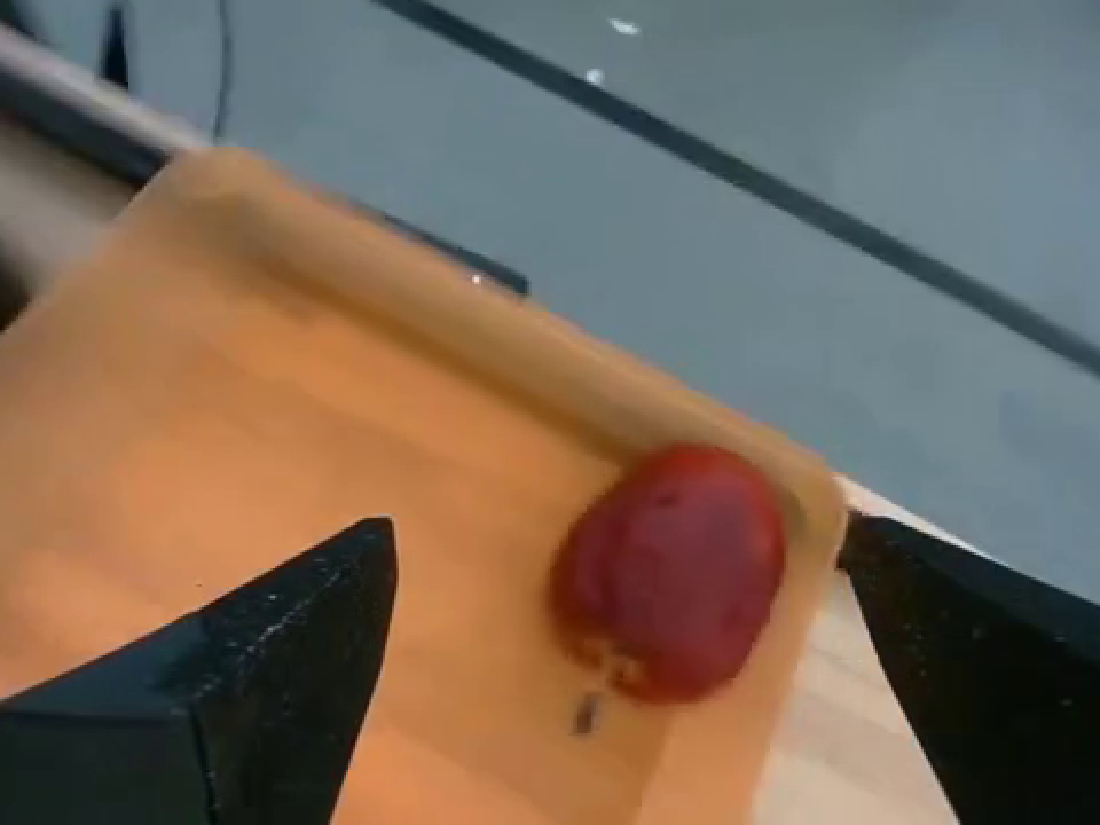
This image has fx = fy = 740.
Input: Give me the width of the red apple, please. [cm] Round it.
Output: Around 8 centimetres.
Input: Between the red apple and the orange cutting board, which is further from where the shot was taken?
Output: The orange cutting board.
